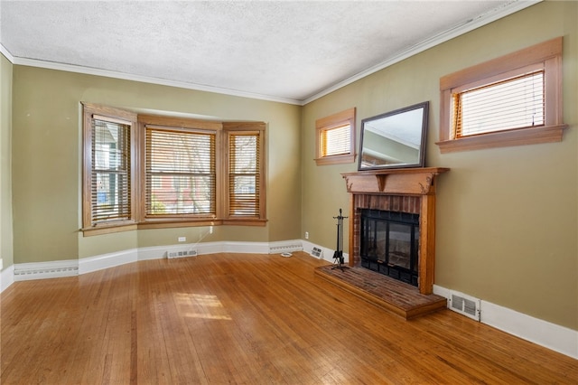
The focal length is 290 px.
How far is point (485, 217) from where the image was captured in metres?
2.80

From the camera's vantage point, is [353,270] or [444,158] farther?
[353,270]

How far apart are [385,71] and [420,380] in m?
3.52

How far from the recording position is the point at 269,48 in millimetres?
3514

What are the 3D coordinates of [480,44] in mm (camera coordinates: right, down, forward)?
(1889, -1460, 2854)

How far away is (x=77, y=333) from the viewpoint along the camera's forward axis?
2.55 meters

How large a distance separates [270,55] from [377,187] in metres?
2.20

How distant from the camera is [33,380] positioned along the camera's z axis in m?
1.94

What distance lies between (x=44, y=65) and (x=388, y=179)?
486 cm

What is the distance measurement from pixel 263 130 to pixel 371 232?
110 inches

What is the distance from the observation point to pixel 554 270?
234 cm

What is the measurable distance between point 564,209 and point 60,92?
587 centimetres

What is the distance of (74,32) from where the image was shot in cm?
321

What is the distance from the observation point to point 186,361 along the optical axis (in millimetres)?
2160

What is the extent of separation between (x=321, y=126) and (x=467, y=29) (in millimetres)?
2623

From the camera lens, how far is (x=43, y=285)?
12.3 feet

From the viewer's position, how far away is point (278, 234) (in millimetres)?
5625

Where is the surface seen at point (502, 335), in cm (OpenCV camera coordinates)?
(188, 126, 255)

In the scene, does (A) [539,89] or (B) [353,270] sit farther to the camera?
(B) [353,270]

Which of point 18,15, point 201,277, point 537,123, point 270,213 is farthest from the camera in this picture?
point 270,213

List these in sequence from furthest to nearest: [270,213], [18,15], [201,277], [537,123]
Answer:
1. [270,213]
2. [201,277]
3. [18,15]
4. [537,123]

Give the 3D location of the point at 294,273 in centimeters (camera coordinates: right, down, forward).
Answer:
(9, 121, 432)

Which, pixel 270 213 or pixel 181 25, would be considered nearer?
pixel 181 25
